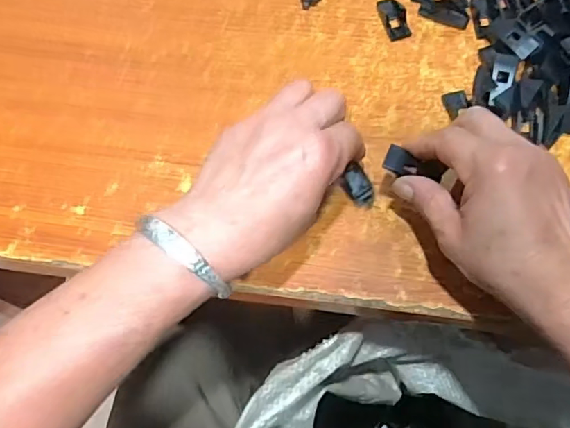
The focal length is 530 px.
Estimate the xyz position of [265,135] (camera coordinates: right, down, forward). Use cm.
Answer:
(-1.1, -4.4, 29.9)

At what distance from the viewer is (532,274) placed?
26.8 centimetres

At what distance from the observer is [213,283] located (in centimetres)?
28.4

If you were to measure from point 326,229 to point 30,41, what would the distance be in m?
0.30

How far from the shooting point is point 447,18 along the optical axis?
1.423 ft

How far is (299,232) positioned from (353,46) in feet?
0.67

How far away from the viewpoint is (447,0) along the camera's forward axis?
0.44 meters

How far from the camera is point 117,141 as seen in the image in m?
0.41

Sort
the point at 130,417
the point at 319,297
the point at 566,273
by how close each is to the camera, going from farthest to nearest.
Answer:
the point at 130,417 → the point at 319,297 → the point at 566,273

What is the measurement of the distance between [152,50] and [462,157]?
278 mm

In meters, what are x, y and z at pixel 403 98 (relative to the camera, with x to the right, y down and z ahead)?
(0.092, -0.089, 0.406)

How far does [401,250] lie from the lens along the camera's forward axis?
358 millimetres

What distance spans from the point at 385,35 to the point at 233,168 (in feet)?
0.71

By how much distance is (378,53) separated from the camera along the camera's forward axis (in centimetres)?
42.6

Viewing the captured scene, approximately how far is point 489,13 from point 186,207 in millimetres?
307

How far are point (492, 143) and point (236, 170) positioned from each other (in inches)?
5.55

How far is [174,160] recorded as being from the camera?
1.302ft

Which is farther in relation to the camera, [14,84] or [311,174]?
[14,84]

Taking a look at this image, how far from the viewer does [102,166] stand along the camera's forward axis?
15.64 inches

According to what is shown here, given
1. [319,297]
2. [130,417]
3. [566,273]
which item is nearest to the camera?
[566,273]

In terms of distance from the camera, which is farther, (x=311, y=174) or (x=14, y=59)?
(x=14, y=59)

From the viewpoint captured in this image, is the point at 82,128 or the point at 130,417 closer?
the point at 82,128

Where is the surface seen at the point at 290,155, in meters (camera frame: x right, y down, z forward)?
(0.003, -0.033, 0.291)
